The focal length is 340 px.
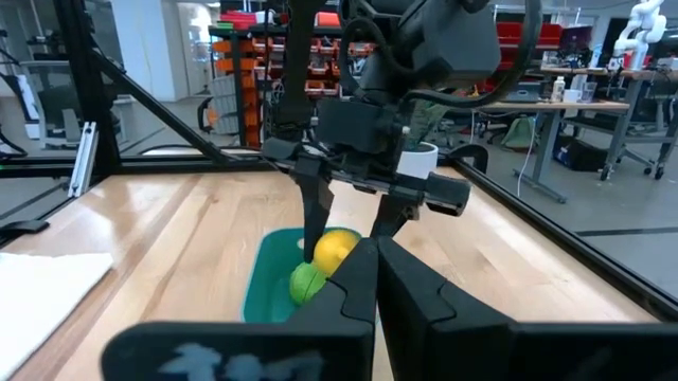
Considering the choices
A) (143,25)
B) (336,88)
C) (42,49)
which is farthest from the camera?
(143,25)

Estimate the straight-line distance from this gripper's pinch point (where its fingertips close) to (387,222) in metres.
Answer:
0.179

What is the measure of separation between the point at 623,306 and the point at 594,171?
3.687m

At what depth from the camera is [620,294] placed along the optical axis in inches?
14.18

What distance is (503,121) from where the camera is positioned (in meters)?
3.755

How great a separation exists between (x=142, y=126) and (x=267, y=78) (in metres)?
2.025

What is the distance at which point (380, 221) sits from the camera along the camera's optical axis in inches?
11.28

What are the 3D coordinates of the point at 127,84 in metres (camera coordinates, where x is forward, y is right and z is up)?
(0.605, -0.379, 0.191)

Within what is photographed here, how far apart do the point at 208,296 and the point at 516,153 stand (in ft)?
13.327

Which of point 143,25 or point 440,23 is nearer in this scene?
point 440,23

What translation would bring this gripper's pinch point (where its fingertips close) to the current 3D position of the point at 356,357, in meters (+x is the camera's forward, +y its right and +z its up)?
(-0.074, -0.009, 0.002)

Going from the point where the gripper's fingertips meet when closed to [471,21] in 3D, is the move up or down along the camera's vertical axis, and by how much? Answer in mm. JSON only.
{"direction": "up", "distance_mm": 137}

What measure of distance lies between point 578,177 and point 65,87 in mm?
4297

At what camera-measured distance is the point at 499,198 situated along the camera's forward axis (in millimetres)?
586

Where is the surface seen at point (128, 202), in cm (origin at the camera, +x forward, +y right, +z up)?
(54.6, -33.9, -1.8)

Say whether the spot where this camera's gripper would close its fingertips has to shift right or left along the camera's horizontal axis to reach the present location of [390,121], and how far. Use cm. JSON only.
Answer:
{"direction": "right", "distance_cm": 2.6}

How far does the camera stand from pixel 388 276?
0.270 ft

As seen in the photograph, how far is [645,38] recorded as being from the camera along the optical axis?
9.366 feet

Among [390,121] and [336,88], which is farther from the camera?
[336,88]

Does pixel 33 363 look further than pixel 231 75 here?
No

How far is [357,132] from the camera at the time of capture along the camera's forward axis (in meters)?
0.249

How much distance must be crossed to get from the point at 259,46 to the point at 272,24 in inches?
6.82

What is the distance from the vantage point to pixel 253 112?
2.394 meters

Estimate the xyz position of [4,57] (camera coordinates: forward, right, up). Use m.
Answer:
(2.786, -2.743, 1.094)

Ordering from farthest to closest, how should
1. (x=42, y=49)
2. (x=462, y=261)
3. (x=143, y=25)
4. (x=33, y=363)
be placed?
(x=143, y=25), (x=42, y=49), (x=462, y=261), (x=33, y=363)

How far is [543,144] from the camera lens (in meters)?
2.858

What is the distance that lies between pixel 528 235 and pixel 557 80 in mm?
2536
